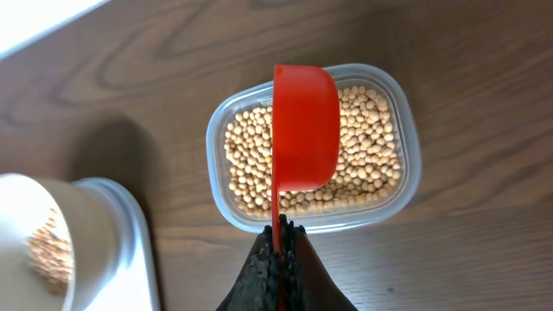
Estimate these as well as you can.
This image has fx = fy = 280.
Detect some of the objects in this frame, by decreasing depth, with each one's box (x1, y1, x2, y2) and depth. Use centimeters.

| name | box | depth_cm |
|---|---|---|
| white kitchen scale | [73, 178, 160, 311] | 31.7 |
| white cup | [0, 175, 121, 311] | 31.5 |
| clear plastic container | [206, 64, 422, 233] | 20.5 |

